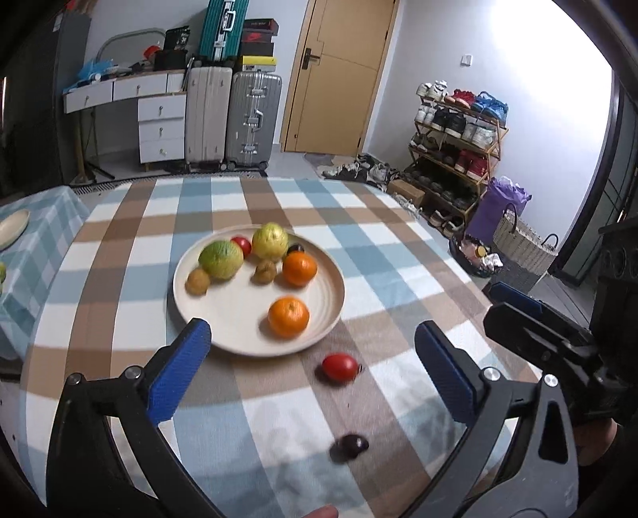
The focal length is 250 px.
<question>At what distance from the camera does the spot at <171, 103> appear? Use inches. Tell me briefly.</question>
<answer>The spot at <171, 103> is at a depth of 47.6 in.</answer>
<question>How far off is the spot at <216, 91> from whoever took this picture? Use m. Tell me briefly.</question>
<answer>The distance from the camera to the spot at <216, 91> is 1.285 m.</answer>
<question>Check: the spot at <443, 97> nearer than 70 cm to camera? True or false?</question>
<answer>false</answer>
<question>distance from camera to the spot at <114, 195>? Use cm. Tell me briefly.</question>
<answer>Relative to the camera, the spot at <114, 195> sits at a depth of 39.0 cm.</answer>
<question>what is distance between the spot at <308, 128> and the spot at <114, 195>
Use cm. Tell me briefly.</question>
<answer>Straight-line distance, the spot at <308, 128> to the spot at <114, 195>: 218.3 cm.</answer>
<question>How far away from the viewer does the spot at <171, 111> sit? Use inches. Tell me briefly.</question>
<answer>The spot at <171, 111> appears at a camera distance of 49.1 in.</answer>
